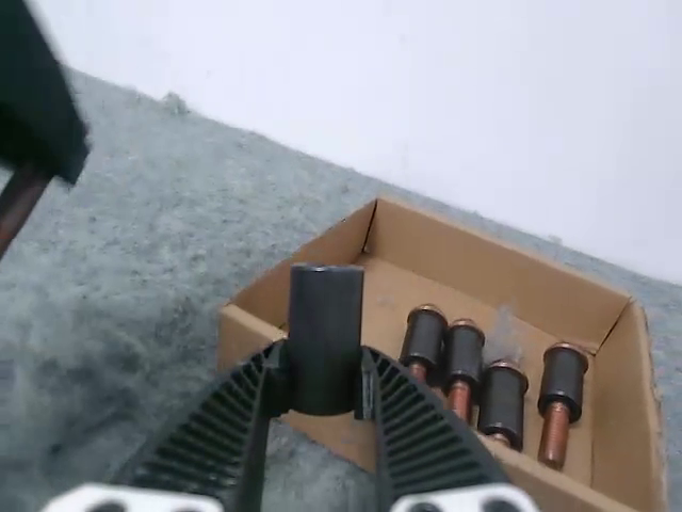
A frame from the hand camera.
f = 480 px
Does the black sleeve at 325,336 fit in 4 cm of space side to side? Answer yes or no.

yes

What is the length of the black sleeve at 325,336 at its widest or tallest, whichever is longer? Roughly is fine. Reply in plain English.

Best guess, 4 cm.

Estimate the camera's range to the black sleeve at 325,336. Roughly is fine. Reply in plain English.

Somewhere near 11 cm.

